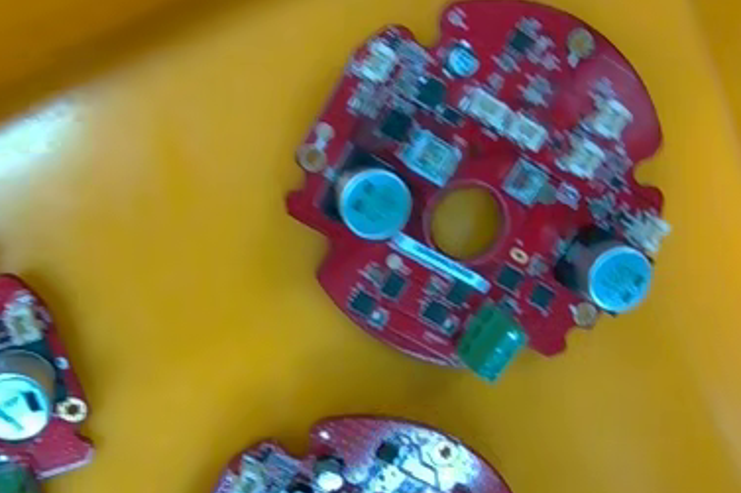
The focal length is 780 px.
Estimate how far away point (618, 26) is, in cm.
19.8
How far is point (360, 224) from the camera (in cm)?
17.4
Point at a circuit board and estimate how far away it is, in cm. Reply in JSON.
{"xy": [559, 134], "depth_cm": 18.8}
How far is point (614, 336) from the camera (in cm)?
21.4
